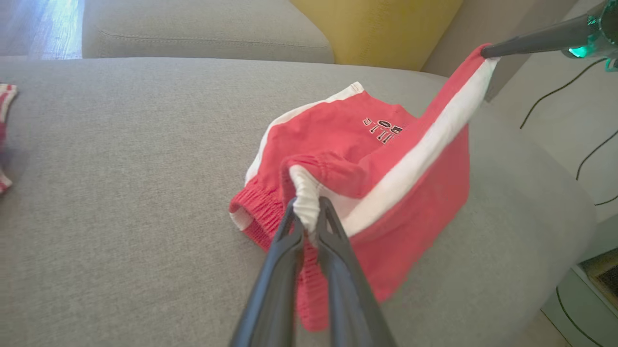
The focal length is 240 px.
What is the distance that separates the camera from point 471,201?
0.948 ft

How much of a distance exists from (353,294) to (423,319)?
17.5cm

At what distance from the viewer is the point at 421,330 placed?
188mm

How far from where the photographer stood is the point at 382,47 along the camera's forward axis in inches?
25.05

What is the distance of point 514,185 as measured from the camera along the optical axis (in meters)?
0.350

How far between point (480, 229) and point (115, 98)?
1.391ft

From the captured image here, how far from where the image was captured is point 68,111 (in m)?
0.210

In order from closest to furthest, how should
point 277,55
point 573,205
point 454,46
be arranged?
point 573,205 → point 277,55 → point 454,46

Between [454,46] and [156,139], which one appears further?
[454,46]

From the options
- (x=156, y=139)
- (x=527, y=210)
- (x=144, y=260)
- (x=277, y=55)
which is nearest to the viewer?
(x=144, y=260)

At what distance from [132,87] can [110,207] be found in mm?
161

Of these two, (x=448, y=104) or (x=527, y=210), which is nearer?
(x=448, y=104)

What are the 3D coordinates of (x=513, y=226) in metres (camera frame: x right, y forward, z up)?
(0.263, 0.295, -0.055)

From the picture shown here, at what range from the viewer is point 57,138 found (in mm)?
188

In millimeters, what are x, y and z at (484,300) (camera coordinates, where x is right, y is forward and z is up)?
(172, 224, -115)

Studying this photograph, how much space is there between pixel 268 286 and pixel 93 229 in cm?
16.2

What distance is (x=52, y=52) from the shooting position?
812 mm

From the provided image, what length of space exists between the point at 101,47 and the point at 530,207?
29.67 inches

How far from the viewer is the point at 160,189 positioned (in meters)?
0.184

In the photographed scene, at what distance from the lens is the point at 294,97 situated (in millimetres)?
316

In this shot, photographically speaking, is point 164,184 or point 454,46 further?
point 454,46

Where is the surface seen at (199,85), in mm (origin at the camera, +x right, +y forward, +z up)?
(-134, 285, 122)

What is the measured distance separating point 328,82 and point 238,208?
28.3cm
